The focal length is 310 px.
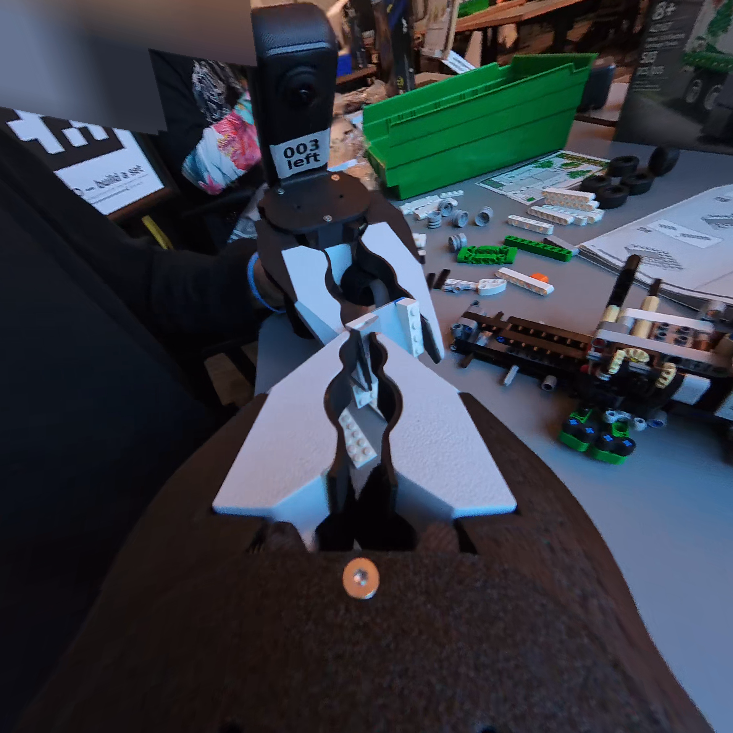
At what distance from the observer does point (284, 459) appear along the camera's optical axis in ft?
0.243

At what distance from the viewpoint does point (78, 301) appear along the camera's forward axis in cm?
22.0

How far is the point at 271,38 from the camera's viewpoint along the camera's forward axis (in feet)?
0.439

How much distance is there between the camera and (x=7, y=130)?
1.261 feet

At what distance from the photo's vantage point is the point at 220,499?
65 mm

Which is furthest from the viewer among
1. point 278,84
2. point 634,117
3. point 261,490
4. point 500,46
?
point 500,46

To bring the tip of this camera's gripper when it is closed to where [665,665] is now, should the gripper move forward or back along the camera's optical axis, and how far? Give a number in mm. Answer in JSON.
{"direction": "back", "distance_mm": 108}

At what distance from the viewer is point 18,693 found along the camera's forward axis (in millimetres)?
145

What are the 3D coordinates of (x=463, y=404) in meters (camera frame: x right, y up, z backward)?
(0.029, -0.011, -0.091)

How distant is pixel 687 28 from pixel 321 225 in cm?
49.4

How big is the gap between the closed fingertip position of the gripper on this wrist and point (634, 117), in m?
0.549

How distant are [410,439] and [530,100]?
54.7 cm

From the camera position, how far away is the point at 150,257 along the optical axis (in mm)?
342

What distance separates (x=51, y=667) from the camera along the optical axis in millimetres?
155

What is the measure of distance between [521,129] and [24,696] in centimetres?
69.4

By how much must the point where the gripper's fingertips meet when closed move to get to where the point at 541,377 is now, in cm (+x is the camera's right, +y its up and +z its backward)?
(12.2, -2.3, -6.1)

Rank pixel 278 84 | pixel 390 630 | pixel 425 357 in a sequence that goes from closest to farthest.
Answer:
pixel 390 630, pixel 278 84, pixel 425 357

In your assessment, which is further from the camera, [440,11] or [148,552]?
[440,11]

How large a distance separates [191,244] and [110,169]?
1.779ft

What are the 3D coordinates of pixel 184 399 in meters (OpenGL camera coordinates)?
(-0.169, -0.031, -0.287)

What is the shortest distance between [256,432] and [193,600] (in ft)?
0.128

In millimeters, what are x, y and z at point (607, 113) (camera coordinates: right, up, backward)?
(412, 431, -525)

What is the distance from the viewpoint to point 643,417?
0.539 ft

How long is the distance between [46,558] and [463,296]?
341 mm

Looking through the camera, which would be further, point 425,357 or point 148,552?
point 425,357

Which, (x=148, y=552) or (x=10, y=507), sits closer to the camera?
(x=148, y=552)

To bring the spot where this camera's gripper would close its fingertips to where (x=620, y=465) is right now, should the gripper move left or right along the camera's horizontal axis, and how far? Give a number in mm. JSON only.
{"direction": "right", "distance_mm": 140}
